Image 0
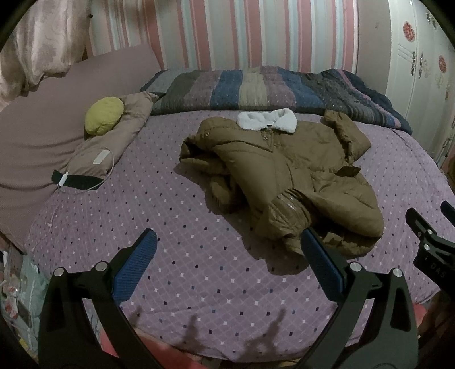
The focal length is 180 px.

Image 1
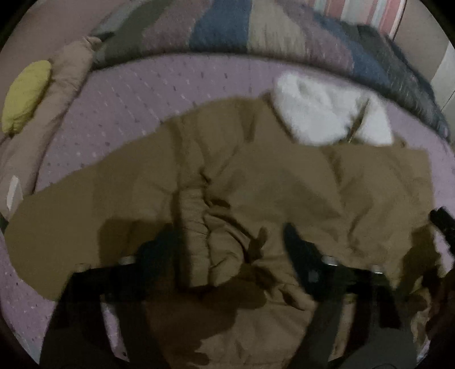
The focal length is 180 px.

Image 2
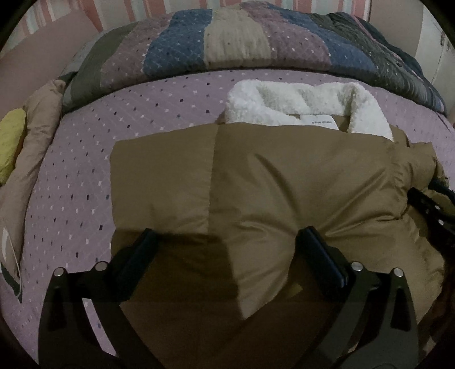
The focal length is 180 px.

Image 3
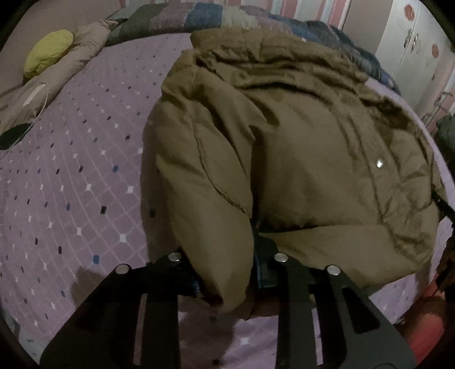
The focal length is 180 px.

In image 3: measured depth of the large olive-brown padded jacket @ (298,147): 123 mm
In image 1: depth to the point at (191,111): 237 mm
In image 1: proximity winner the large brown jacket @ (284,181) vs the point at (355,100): the large brown jacket @ (284,181)
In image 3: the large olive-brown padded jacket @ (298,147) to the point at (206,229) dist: 90 mm
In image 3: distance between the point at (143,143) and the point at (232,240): 165 mm
